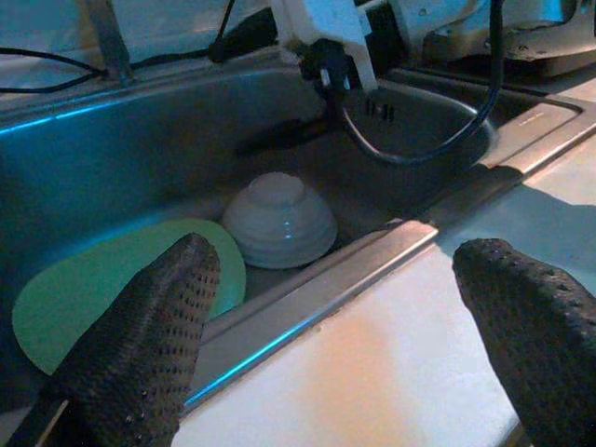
The camera is separated from the upturned white bowl seen at column 281, row 221 by 17.5 in.
Depth-wise, the surface at column 181, row 208 exceeds the surface at column 223, row 432 by 14.8 in.
Along the camera's viewing axis, the surface at column 45, row 306 is 14.8 in out.
The surface at column 424, row 345 appears at a camera distance of 5.9 in.
In this image, the depth of the surface at column 463, row 403 is roughly 5.1 in.
The surface at column 181, row 208 and the upturned white bowl seen at column 281, row 221 sit about 5.9 in from each other.
